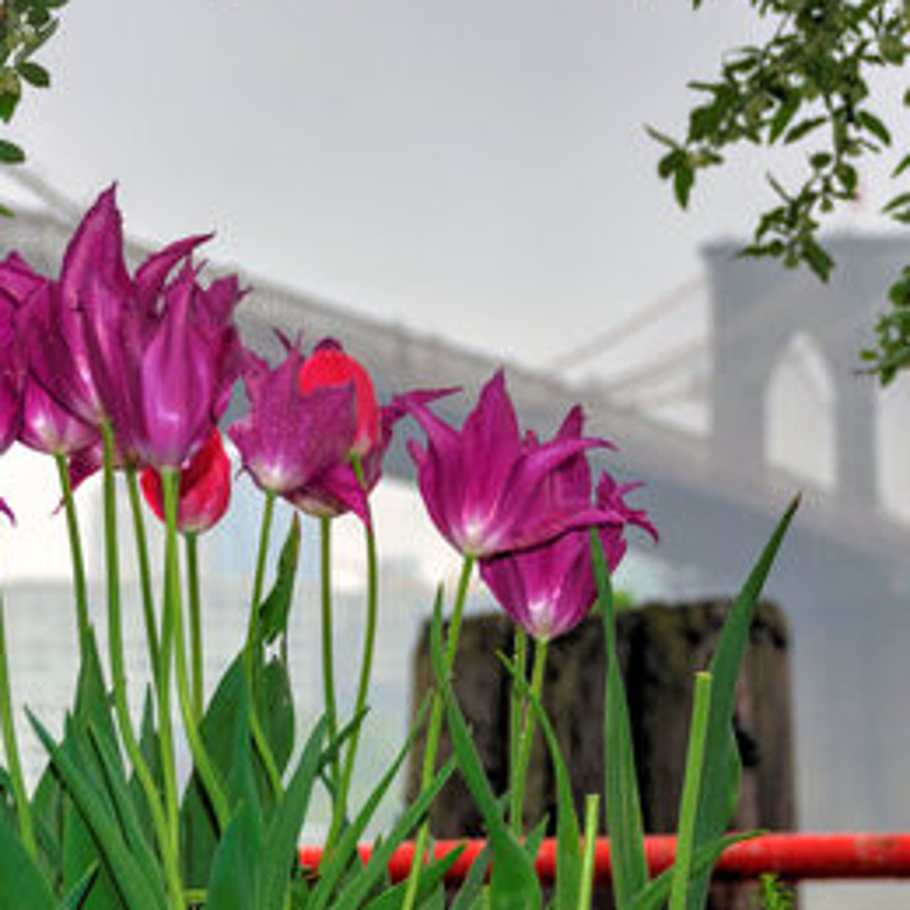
the green stem at (x=120, y=673) depth from viewpoint (cm) = 114.4
camera-to-point (x=64, y=379) distance (cm) = 107.2
point (x=176, y=337) distance from lens (cm) = 105.0
measured depth of point (x=271, y=386) (cm) = 110.5
measured depth of point (x=292, y=414) (cm) = 110.2
